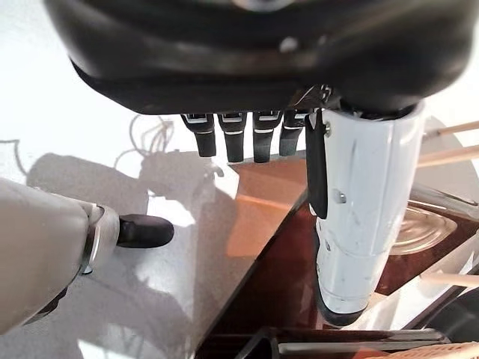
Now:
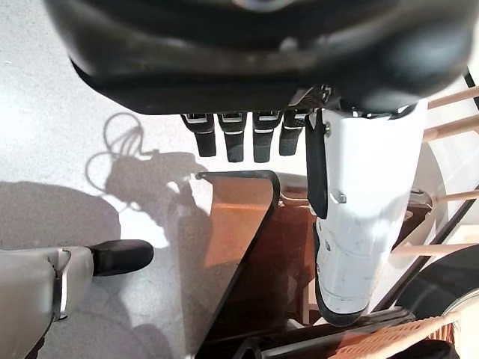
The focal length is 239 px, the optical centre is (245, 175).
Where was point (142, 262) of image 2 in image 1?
[161, 240]
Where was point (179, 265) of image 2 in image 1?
[197, 250]
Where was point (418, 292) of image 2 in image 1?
[453, 319]
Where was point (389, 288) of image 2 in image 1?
[414, 314]
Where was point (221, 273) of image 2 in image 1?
[237, 266]
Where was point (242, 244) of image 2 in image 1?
[261, 240]
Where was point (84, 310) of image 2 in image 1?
[100, 278]
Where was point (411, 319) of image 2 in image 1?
[445, 343]
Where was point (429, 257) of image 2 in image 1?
[464, 288]
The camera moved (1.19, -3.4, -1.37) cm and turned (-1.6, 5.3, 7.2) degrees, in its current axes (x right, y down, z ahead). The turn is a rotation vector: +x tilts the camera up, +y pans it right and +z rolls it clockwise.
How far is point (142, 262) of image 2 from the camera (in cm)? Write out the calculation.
Same point in image 1: (161, 240)
Lens distortion: small
Without the rotation = (161, 240) rotated by (1.6, -5.3, -7.2) degrees = (145, 247)
Disparity in y = 247 - 262 = -15 px
Pixels from centre = 247 - 175 = 72 px
Depth = (focal length × move down - pixels from centre × move ahead) / disparity = (239 × (-3.4) - 72 × (-1.37)) / (-15) = (-812.6 - (-98.64)) / (-15) = -713.96 / (-15) = 47.6 cm
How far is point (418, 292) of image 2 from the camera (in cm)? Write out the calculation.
Same point in image 1: (453, 319)
Lens distortion: small
Without the rotation = (453, 319) rotated by (1.6, -5.3, -7.2) degrees = (429, 277)
Disparity in y = 277 - 292 = -15 px
Pixels from centre = 277 - 175 = 102 px
Depth = (focal length × move down - pixels from centre × move ahead) / disparity = (239 × (-3.4) - 102 × (-1.37)) / (-15) = (-812.6 - (-139.74)) / (-15) = -672.86 / (-15) = 44.9 cm
